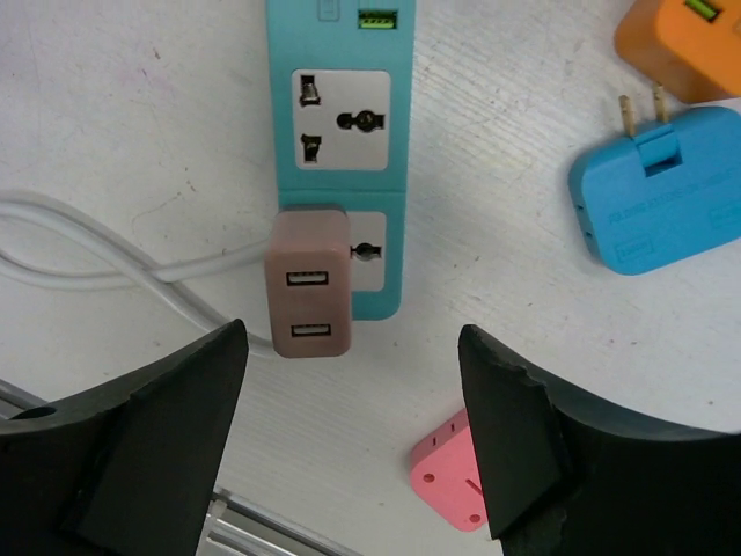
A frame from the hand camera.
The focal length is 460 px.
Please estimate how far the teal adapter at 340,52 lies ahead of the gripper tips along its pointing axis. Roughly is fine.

roughly 0.07 meters

